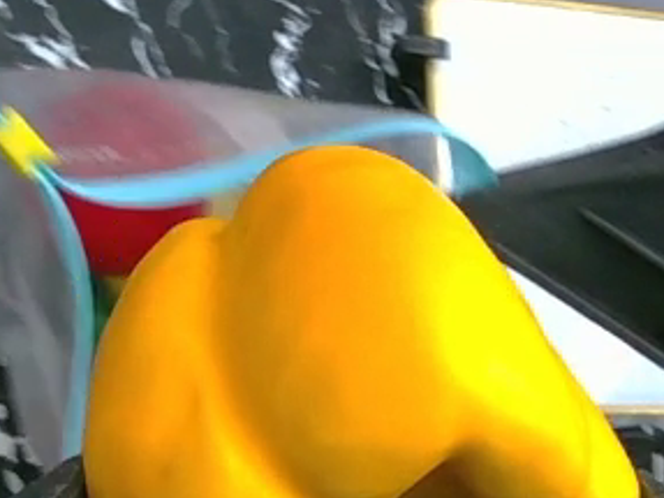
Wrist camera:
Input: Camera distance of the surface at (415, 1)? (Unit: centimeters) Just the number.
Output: 74.5
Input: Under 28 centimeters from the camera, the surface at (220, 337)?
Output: Yes.
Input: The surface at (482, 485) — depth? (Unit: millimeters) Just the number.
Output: 115
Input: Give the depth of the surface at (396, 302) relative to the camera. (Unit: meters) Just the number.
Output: 0.112
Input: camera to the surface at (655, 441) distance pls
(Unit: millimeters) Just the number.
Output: 578
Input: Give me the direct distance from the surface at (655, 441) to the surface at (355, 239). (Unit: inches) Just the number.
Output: 20.0
